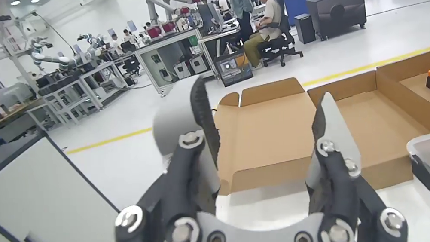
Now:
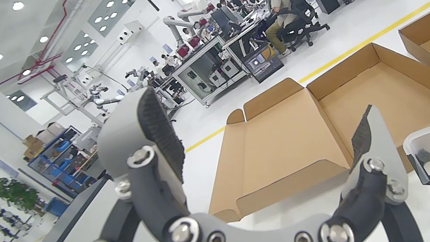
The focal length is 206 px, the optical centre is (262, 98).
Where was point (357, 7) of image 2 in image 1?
[329, 46]
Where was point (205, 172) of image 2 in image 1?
[146, 163]
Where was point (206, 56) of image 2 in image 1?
[177, 45]
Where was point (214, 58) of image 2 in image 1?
[185, 49]
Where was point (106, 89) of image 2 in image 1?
[50, 45]
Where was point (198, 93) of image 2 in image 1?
[157, 79]
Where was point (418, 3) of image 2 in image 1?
[380, 57]
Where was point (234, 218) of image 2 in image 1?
[225, 190]
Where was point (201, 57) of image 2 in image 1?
[171, 44]
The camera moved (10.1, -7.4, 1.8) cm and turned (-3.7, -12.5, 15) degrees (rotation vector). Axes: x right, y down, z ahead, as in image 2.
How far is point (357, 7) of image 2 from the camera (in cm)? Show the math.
Match in image 1: (329, 46)
Lens distortion: small
Without the rotation = (329, 46) rotated by (3.7, 12.5, -15) degrees = (365, 2)
Shift in x = 365 − 357 = 8 px, too small to triangulate
Estimated depth ≈ 291.6 cm
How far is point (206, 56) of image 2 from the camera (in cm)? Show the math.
Match in image 1: (177, 45)
Lens distortion: small
Without the rotation = (177, 45) rotated by (3.7, 12.5, -15) degrees = (213, 52)
Shift in x = 213 − 206 = 7 px, too small to triangulate
Estimated depth ≈ 385.4 cm
